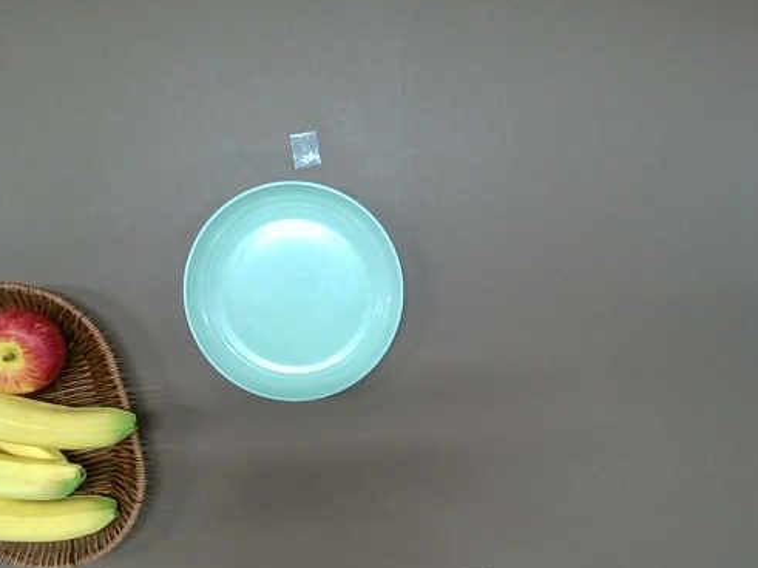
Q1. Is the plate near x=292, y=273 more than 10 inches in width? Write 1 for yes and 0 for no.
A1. 0

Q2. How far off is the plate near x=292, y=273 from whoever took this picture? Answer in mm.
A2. 554

